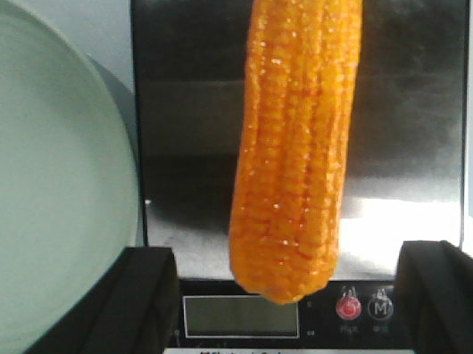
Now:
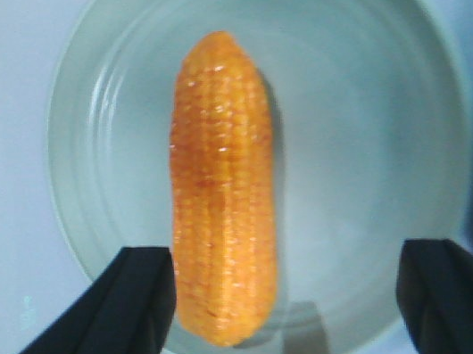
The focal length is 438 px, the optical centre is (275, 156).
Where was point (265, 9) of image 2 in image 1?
out of view
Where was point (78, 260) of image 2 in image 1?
out of view
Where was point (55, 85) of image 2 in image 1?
out of view
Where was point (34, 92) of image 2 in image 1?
out of view
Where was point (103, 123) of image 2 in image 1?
out of view
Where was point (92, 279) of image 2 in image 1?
out of view
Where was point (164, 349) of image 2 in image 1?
out of view
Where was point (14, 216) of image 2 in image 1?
out of view
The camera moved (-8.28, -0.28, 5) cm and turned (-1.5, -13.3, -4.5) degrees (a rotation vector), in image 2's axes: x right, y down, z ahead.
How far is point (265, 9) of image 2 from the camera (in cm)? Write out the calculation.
In image 1: out of view, so can't triangulate
Estimated depth ≈ 19.3 cm
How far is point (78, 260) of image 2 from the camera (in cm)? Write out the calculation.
In image 1: out of view, so can't triangulate
Estimated depth ≈ 22.6 cm
